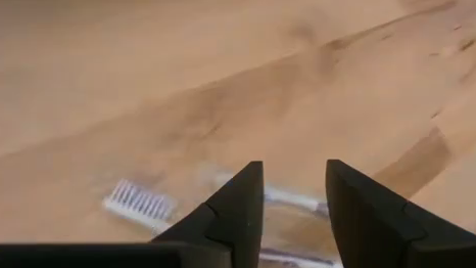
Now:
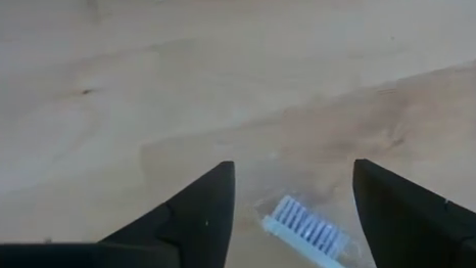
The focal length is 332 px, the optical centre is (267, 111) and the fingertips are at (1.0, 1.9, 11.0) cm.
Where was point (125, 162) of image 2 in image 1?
out of view
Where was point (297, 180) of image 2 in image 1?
[133, 167]
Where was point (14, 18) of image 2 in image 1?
out of view
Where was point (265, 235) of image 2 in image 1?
[106, 213]
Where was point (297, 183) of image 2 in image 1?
[133, 169]
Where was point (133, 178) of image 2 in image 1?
out of view
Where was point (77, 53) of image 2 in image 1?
out of view
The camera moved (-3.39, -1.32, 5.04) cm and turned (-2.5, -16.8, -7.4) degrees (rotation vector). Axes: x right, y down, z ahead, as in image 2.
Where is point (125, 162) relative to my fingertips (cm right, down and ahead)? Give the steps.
Same point in image 1: out of view, so can't triangulate
Depth ≈ 13.6 cm
Right of the camera = (x - centre x) * depth / focal length = (125 - 267) * 13.6 / 332 = -5.8 cm
Down from the camera = (y - centre y) * depth / focal length = (162 - 111) * 13.6 / 332 = 2.1 cm
Offset = (right, down, depth) - fingertips = (-5.8, 2.1, 13.6) - (1.0, 1.9, 11.0) = (-6.8, 0.2, 2.6) cm
Between the fingers? no
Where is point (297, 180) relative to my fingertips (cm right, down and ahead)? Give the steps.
Same point in image 1: (133, 167)
Lens distortion: small
Without the rotation = (133, 167) rotated by (2.5, 16.8, 7.4) degrees = (232, 138)
Disparity in x = 232 - 297 = -65 px
Pixels from centre = 232 - 267 = -35 px
Depth = (focal length * move right - pixels from centre * move ahead) / disparity = (332 * (-3.39) - (-35) * 5.04) / (-65) = (-1125.48 - (-176.4)) / (-65) = -949.08 / (-65) = 14.6 cm
Right of the camera = (x - centre x) * depth / focal length = (297 - 267) * 14.6 / 332 = 1.3 cm
Down from the camera = (y - centre y) * depth / focal length = (180 - 111) * 14.6 / 332 = 3.0 cm
Offset = (right, down, depth) - fingertips = (1.3, 3.0, 14.6) - (1.0, 1.9, 11.0) = (0.3, 1.1, 3.6) cm
Between the fingers? no
